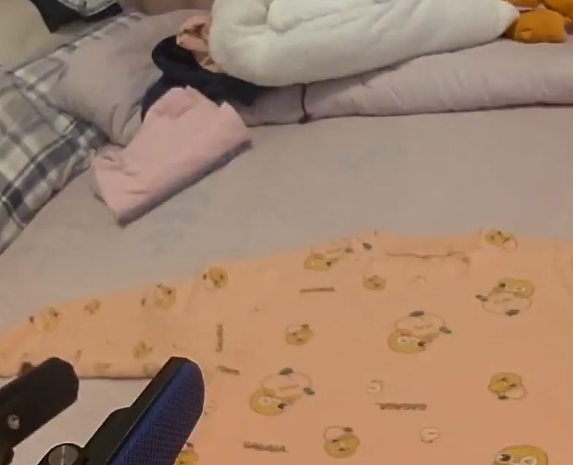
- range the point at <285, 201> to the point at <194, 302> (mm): 186
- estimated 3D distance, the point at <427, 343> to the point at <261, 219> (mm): 283
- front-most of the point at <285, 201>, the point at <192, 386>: point at <192, 386>
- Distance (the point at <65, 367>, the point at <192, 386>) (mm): 73
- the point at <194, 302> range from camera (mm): 443
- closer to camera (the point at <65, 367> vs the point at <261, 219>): point at <65, 367>
